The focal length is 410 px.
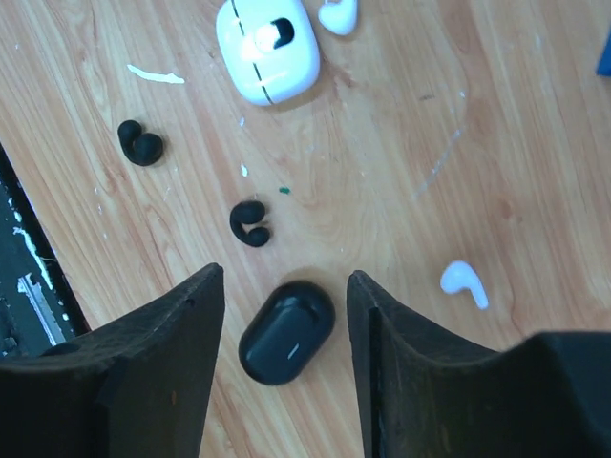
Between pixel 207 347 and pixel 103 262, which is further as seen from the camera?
pixel 103 262

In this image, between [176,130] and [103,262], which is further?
[103,262]

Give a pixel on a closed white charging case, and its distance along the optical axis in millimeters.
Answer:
(268, 50), 189 millimeters

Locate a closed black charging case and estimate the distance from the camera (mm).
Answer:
(286,332), 220 mm

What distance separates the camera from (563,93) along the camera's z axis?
19.8cm

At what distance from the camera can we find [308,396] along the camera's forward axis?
0.827ft

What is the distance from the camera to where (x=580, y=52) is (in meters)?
0.193

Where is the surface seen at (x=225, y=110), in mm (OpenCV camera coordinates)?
(-43, -65, 222)

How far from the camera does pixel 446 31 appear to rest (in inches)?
7.84

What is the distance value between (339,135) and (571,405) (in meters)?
0.195

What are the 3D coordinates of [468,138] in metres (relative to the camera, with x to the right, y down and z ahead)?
(0.083, -0.046, 0.208)

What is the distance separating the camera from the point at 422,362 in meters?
0.061

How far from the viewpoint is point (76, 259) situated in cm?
25.5

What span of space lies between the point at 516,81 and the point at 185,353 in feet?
0.638

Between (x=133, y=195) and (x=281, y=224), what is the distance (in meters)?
0.090

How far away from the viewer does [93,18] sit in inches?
8.72

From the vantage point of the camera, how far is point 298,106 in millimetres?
216

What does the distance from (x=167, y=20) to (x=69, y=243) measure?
0.146 m

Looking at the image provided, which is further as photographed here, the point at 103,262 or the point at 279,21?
the point at 103,262
